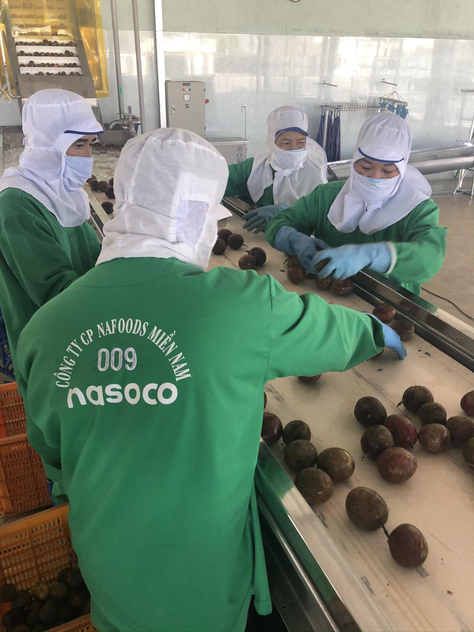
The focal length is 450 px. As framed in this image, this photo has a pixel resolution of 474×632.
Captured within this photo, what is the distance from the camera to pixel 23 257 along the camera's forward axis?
5.52 feet

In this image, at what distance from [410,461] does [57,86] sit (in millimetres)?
5542

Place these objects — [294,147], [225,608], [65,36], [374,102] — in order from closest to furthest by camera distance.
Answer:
[225,608], [294,147], [65,36], [374,102]

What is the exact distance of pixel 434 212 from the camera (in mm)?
2230

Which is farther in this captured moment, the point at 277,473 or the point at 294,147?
the point at 294,147

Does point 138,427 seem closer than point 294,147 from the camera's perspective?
Yes

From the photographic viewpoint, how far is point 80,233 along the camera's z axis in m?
2.11

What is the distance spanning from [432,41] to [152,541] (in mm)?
9848

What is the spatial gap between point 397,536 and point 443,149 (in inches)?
326

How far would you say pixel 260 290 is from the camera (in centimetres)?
99

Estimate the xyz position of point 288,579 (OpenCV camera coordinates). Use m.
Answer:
(0.13, 0.68, 1.18)

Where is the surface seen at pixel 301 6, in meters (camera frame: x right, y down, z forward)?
(1.02, -4.92, 7.23)

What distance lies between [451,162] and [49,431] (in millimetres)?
8299

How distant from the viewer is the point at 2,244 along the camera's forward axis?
173 cm

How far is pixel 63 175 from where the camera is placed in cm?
203

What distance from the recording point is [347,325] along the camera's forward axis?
3.95 feet

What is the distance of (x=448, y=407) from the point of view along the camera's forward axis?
1.44 m

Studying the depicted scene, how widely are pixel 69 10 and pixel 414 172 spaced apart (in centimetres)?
544

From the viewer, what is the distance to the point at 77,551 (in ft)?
3.87

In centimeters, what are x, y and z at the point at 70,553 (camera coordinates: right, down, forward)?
(-62, 88, 169)

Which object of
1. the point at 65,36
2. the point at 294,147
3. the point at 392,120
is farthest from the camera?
the point at 65,36

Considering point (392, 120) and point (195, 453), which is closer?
point (195, 453)

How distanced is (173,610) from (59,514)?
2.28 ft
